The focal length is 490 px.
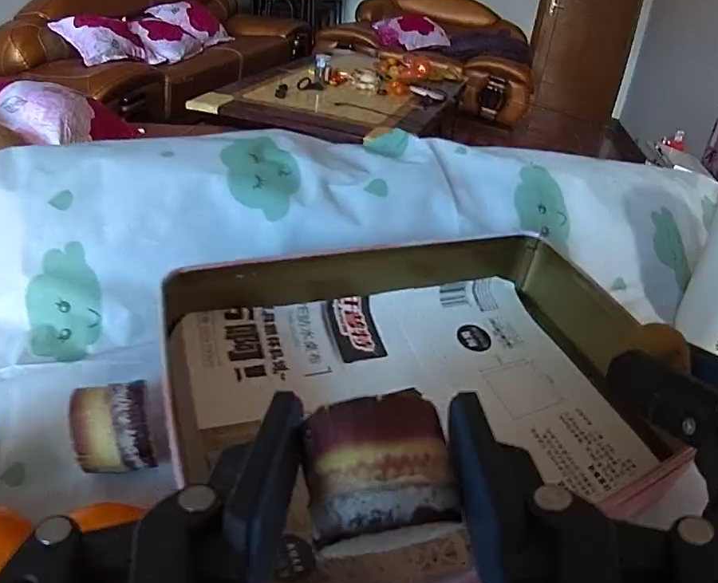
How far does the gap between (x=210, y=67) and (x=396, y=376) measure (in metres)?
2.447

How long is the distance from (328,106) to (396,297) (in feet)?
4.808

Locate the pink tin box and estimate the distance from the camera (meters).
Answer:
[356,269], 0.232 meters

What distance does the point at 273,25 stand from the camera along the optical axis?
3.050m

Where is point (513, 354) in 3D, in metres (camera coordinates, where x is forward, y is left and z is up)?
(0.245, -0.080, -0.033)

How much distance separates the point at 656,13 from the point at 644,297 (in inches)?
166.94

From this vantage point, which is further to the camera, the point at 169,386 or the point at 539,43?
the point at 539,43

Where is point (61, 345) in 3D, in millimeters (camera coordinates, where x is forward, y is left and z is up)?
(206, 146, -27)

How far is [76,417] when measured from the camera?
148 mm

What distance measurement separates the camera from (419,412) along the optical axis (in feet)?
0.340

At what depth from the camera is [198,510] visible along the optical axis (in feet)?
0.238

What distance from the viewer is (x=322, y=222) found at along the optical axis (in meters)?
0.251

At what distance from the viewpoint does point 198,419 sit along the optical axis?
0.619ft

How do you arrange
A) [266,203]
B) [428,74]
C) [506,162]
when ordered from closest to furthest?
[266,203] < [506,162] < [428,74]

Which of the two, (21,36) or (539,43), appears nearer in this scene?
(21,36)

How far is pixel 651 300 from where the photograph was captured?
0.988 ft

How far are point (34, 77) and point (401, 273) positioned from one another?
2.133 m

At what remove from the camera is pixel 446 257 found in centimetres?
24.9
